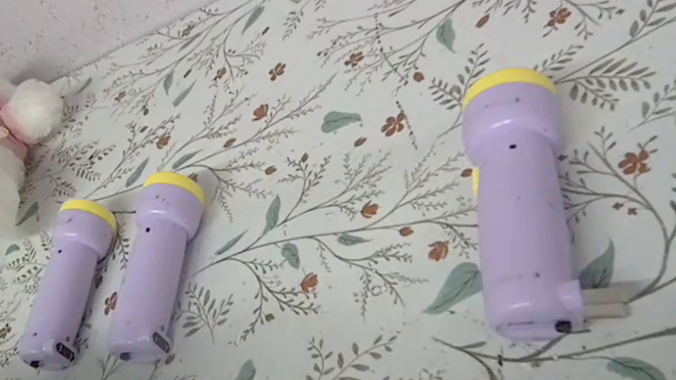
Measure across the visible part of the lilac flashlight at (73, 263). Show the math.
Actual size ≈ 12.3 cm
Edge pixels: (40, 368), (94, 202)
Size in pixels = sqrt((94 - 40)^2 + (368 - 202)^2) = 175 px
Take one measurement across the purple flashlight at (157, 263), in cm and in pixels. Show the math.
Actual size ≈ 12.4 cm
Edge pixels: (136, 360), (177, 173)
Size in pixels = sqrt((177 - 136)^2 + (360 - 173)^2) = 191 px
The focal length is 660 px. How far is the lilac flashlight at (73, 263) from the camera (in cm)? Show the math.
Depth = focal length * actual size / size in pixels = 660 * 12.3 / 175 = 46.4 cm
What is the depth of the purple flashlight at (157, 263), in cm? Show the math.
Depth = focal length * actual size / size in pixels = 660 * 12.4 / 191 = 42.8 cm
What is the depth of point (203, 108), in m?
0.576
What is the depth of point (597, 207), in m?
0.308
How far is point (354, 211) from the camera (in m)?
0.399
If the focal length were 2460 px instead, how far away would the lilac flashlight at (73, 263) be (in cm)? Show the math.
Depth = focal length * actual size / size in pixels = 2460 * 12.3 / 175 = 172.9 cm
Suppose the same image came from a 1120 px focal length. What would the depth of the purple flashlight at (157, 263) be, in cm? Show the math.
Depth = focal length * actual size / size in pixels = 1120 * 12.4 / 191 = 72.7 cm
